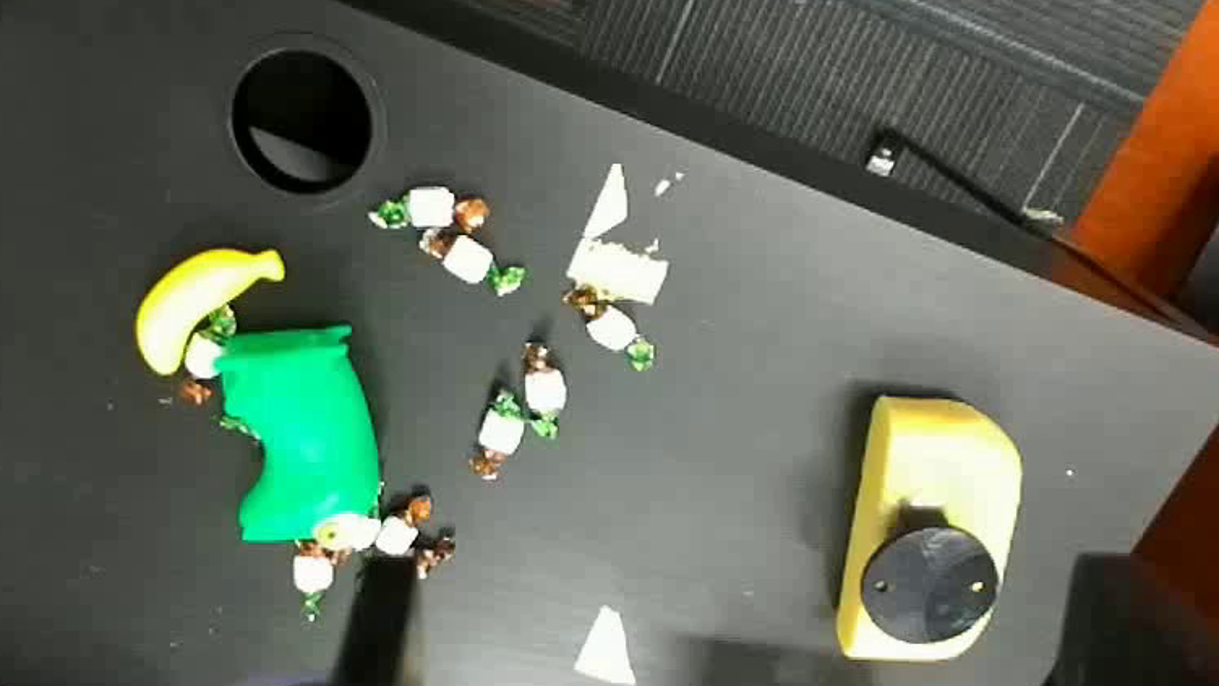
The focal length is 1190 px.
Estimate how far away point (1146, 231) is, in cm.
140.3
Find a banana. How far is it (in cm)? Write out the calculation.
Pixel: (200, 302)
Endpoints: (137, 353), (251, 251)
Size in pixels = sqrt((251 - 137)^2 + (353 - 251)^2) = 153 px
Actual size ≈ 8.4 cm
Depth = focal length * actual size / size in pixels = 1190 * 8.4 / 153 = 65.3 cm
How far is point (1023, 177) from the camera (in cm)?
138.1
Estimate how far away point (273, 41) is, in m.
0.595
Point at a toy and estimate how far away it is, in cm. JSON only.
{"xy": [303, 440], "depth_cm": 63.5}
